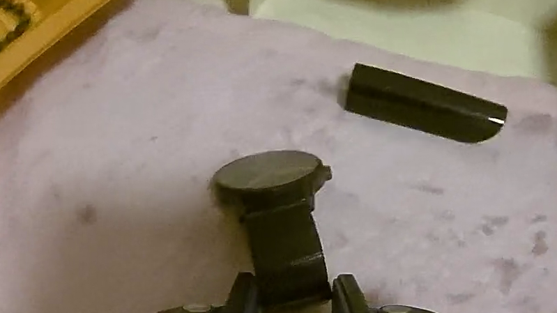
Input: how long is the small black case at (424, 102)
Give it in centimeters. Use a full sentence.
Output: Judging from the image, the small black case at (424, 102) is about 7.9 centimetres long.
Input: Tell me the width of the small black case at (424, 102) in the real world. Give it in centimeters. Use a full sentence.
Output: Width-wise, the small black case at (424, 102) comes in at 2.4 centimetres.
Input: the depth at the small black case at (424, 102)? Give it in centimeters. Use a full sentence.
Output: From the viewpoint of this photo, the small black case at (424, 102) is 24.1 centimetres away.
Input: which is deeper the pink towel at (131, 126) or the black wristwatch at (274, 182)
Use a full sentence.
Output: Of the two, the pink towel at (131, 126) and the black wristwatch at (274, 182), the farther is the pink towel.
